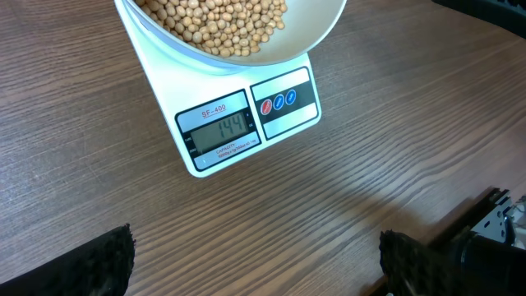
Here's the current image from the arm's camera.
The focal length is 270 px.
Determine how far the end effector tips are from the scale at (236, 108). 16.6 centimeters away.
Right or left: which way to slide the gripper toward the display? I'm going with left.
